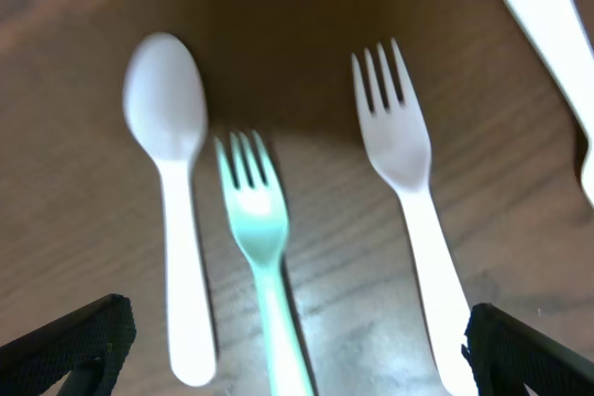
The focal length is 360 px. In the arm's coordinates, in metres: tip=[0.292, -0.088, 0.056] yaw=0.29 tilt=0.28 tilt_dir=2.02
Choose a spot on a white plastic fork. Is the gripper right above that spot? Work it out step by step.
White plastic fork: at (394, 130)
Where the gripper would land: (304, 250)
Gap right in the image ≈ 0.037 m
Gap up in the image ≈ 0.054 m
Image right, in the arm's axes = (cos(yaw), sin(yaw)) = (cos(0.29), sin(0.29)) = (0.958, 0.286)
Image up, in the arm's axes = (-sin(yaw), cos(yaw)) = (-0.286, 0.958)
Move = gap right × image right + gap up × image up = 0.037 × (0.958, 0.286) + 0.054 × (-0.286, 0.958) = (0.020, 0.062) m
Goal = tip + move = (0.292, -0.088) + (0.020, 0.062) = (0.312, -0.026) m
Length of the move = √(0.020² + 0.062²) = 0.065 m
Lined up (within 0.02 m)? 0.065 ≥ 0.02, so no
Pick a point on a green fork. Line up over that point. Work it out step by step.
Green fork: at (257, 213)
Where the gripper would land: (304, 250)
Gap right in the image ≈ -0.020 m
Gap up in the image ≈ 0.017 m
Image right, in the arm's axes = (cos(yaw), sin(yaw)) = (cos(0.29), sin(0.29)) = (0.958, 0.286)
Image up, in the arm's axes = (-sin(yaw), cos(yaw)) = (-0.286, 0.958)
Move = gap right × image right + gap up × image up = -0.020 × (0.958, 0.286) + 0.017 × (-0.286, 0.958) = (-0.024, 0.011) m
Goal = tip + move = (0.292, -0.088) + (-0.024, 0.011) = (0.268, -0.077) m
Length of the move = √((-0.024)² + 0.011²) = 0.026 m
Lined up to begin with (within 0.02 m)? 0.026 ≥ 0.02, so no
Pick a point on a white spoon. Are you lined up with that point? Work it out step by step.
White spoon: at (164, 95)
Where the gripper would land: (304, 250)
Gap right in the image ≈ -0.059 m
Gap up in the image ≈ 0.068 m
Image right, in the arm's axes = (cos(yaw), sin(yaw)) = (cos(0.29), sin(0.29)) = (0.958, 0.286)
Image up, in the arm's axes = (-sin(yaw), cos(yaw)) = (-0.286, 0.958)
Move = gap right × image right + gap up × image up = -0.059 × (0.958, 0.286) + 0.068 × (-0.286, 0.958) = (-0.076, 0.048) m
Goal = tip + move = (0.292, -0.088) + (-0.076, 0.048) = (0.216, -0.040) m
Length of the move = √((-0.076)² + 0.048²) = 0.090 m
Lined up (within 0.02 m)? 0.090 ≥ 0.02, so no
